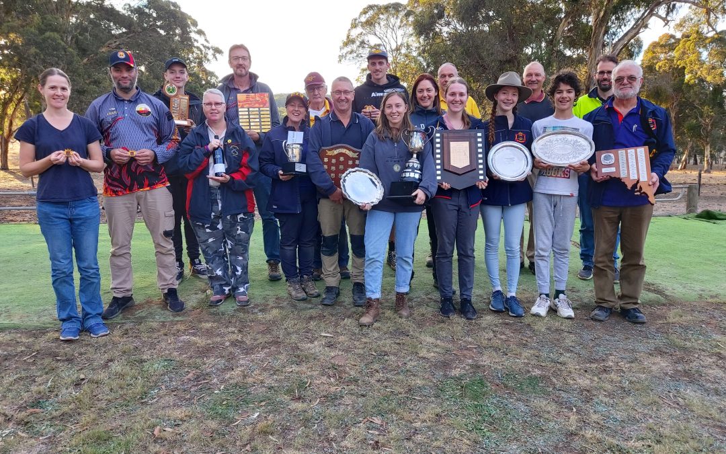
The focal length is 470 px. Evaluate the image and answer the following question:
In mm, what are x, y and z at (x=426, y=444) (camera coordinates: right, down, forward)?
(327, 1118, 2412)

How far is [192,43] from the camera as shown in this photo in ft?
76.9

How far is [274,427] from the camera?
255 cm

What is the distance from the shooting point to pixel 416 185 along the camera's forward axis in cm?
394

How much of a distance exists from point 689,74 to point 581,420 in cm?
2822

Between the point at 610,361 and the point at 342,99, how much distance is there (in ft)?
9.83

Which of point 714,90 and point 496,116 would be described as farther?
point 714,90

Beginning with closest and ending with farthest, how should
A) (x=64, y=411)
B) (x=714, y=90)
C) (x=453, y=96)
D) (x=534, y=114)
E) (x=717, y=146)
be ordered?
(x=64, y=411) < (x=453, y=96) < (x=534, y=114) < (x=714, y=90) < (x=717, y=146)

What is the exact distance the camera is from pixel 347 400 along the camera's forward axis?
283 centimetres

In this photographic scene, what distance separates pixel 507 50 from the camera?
2067cm

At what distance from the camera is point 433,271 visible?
5.14 meters

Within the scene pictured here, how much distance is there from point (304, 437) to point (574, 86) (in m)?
3.52

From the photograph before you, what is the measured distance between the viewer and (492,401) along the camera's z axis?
110 inches

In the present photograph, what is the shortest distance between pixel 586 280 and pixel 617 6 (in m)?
15.7

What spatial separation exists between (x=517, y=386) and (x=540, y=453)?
0.66 m

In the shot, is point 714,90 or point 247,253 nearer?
point 247,253

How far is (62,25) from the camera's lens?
1764cm

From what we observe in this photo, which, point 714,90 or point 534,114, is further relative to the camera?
point 714,90

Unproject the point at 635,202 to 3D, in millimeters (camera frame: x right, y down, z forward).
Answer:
(2290, -209, 3938)

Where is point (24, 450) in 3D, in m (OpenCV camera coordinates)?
(-1.71, 1.13, 2.37)

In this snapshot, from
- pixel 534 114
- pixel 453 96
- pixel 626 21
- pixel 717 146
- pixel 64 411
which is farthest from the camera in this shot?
pixel 717 146

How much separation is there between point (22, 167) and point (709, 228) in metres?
10.0

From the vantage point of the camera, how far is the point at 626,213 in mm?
4031
